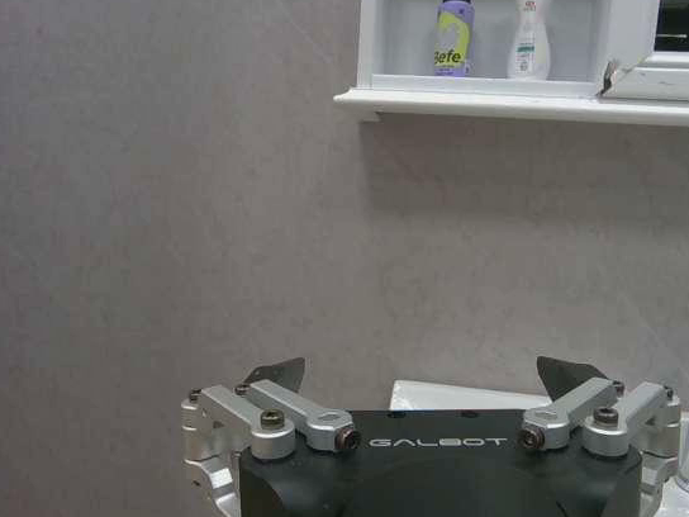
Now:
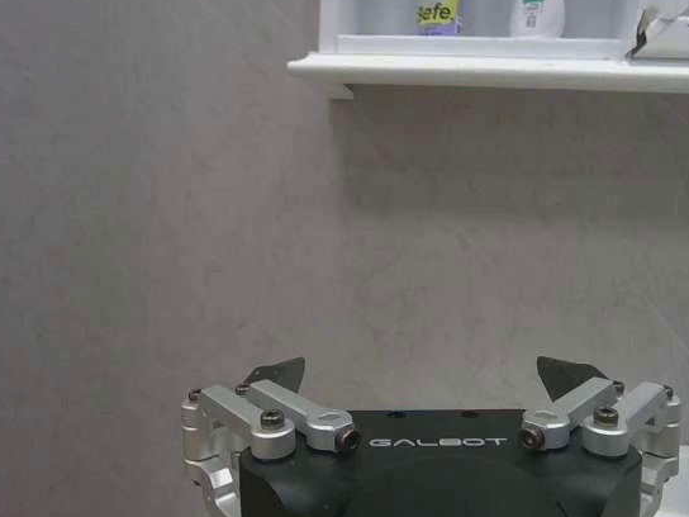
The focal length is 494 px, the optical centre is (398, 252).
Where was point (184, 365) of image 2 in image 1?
[230, 342]
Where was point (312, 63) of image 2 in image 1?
[352, 97]
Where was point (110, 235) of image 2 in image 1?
[170, 231]
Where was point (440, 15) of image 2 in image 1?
[452, 59]
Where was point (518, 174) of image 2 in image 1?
[513, 184]
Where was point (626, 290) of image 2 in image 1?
[600, 280]
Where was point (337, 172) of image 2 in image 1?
[364, 181]
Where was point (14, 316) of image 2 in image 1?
[84, 300]
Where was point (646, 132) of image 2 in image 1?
[616, 152]
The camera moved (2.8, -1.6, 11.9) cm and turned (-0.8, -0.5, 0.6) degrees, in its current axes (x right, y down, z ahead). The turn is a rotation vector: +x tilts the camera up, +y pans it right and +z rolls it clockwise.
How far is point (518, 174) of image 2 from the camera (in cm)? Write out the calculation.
Same point in image 1: (513, 184)
Lens distortion: small
Without the rotation = (513, 184) rotated by (0.8, 0.5, -0.6) degrees = (517, 176)
Parallax in y = 176 - 174 = 2 px, too small to triangulate
Estimated depth ≈ 52.6 cm
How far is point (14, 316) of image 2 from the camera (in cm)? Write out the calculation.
Same point in image 1: (84, 300)
Lens distortion: too large to triangulate
Estimated depth ≈ 63.4 cm
